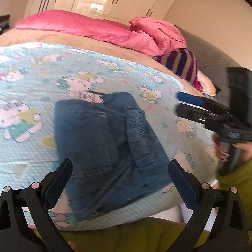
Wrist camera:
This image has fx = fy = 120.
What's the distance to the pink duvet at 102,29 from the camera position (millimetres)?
Its depth is about 642 mm.
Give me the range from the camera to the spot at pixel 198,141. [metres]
That's 0.342 m.
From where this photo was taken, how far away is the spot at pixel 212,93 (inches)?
About 37.6 in.
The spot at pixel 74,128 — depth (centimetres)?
It's 15.8 cm away.
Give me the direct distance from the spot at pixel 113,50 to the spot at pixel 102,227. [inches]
I get 30.9 in.
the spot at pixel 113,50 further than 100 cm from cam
No.
